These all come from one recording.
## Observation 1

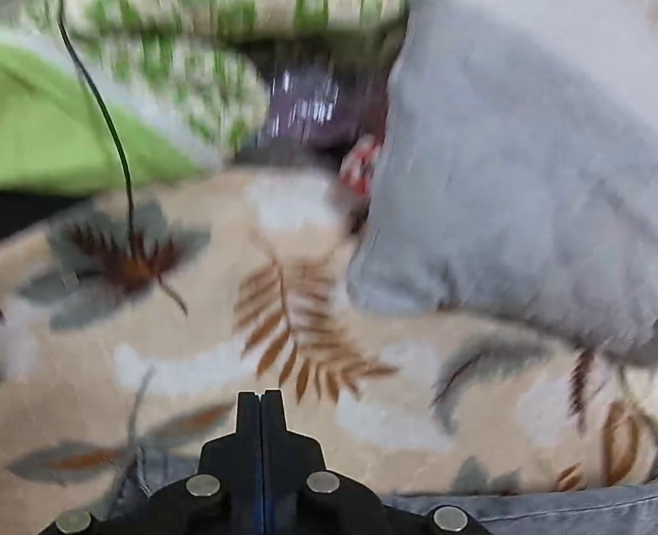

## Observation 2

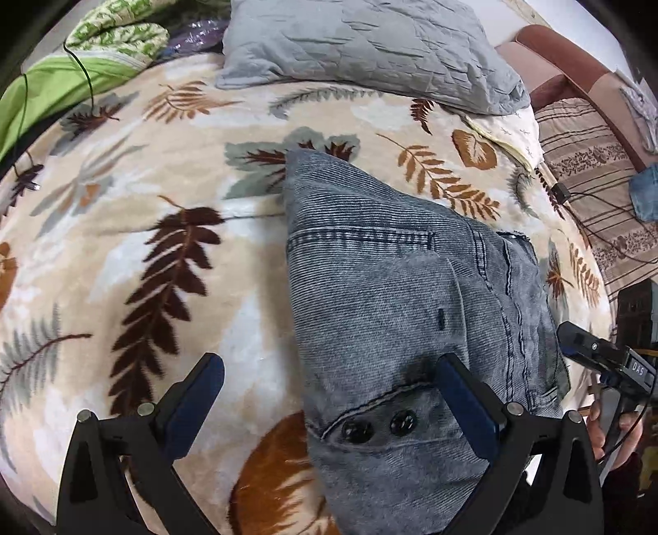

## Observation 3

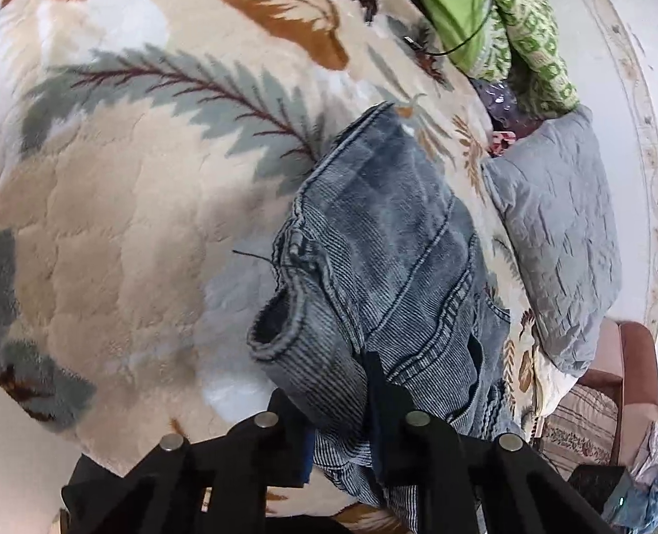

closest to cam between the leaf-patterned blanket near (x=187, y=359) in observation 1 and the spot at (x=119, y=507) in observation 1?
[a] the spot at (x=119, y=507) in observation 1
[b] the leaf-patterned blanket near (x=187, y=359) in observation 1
[a]

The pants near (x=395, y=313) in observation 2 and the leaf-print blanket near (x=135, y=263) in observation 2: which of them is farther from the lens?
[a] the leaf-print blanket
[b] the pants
[a]

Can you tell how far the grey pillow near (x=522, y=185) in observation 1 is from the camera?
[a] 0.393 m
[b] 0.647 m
[a]

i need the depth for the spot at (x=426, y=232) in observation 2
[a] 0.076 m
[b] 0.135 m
[b]

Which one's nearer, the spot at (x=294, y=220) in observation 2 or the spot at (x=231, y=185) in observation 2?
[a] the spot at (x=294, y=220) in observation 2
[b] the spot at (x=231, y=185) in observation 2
[a]

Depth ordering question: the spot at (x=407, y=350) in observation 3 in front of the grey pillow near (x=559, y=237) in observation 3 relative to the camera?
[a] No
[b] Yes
[b]

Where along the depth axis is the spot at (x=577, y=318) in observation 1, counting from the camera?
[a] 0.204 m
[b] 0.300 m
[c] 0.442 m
[c]

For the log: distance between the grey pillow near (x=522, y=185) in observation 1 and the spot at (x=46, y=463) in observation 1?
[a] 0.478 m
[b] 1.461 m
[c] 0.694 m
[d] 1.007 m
[a]

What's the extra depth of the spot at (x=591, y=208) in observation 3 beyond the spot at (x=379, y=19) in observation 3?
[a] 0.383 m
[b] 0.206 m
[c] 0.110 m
[b]

